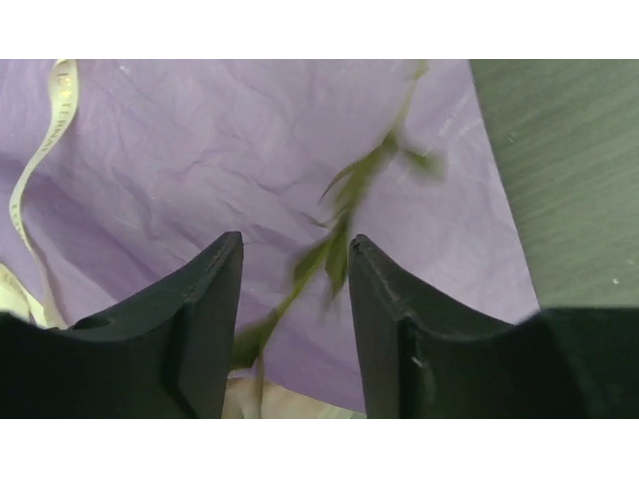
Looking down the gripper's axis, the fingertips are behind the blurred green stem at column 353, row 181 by 9.3 centimeters.
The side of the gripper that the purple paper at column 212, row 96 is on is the left.
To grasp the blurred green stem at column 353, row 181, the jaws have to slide right.
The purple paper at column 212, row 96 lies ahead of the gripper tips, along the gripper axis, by 16.6 centimeters.
